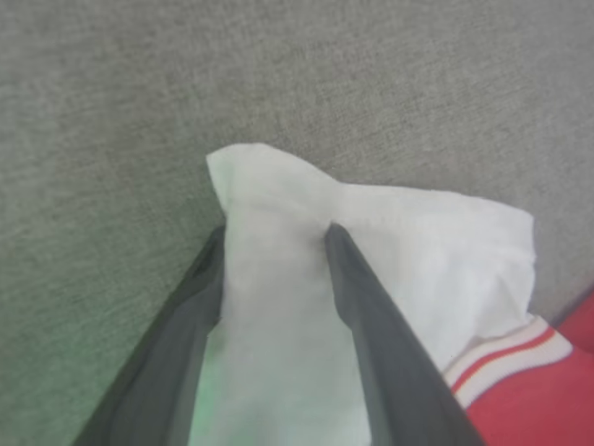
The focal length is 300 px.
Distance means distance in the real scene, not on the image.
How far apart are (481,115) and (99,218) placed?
0.364ft

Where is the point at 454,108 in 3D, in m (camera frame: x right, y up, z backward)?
(0.048, 0.035, -0.090)

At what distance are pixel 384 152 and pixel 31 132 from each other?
87 millimetres

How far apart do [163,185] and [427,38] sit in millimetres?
81

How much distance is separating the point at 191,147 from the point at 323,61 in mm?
40

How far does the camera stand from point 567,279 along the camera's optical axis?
12.2cm

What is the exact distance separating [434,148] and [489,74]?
0.028 meters

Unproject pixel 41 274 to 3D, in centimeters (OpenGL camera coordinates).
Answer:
(-5.9, -1.2, -6.7)

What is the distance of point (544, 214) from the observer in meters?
0.110

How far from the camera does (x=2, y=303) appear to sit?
0.066m

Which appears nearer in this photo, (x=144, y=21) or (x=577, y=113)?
(x=144, y=21)

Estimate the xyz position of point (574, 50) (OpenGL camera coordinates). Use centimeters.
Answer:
(9.6, 6.0, -9.9)

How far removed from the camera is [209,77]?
0.069m

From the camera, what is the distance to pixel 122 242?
0.233ft

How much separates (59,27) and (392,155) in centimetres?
8.7

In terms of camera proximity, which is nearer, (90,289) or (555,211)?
(90,289)

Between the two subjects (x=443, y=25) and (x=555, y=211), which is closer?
(x=443, y=25)

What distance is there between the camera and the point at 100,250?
70mm

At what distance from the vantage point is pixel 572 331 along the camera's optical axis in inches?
5.09

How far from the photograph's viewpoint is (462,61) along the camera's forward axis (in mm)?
87

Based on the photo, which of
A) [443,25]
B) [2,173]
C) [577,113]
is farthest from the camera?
[577,113]

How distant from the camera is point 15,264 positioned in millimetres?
65

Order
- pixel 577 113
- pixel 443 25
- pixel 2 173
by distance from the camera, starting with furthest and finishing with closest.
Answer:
pixel 577 113, pixel 443 25, pixel 2 173
